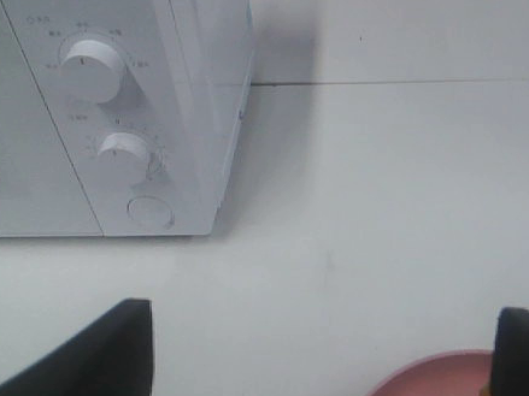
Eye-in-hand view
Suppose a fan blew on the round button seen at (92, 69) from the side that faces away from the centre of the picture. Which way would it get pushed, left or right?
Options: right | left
right
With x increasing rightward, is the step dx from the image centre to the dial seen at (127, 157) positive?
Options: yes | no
no
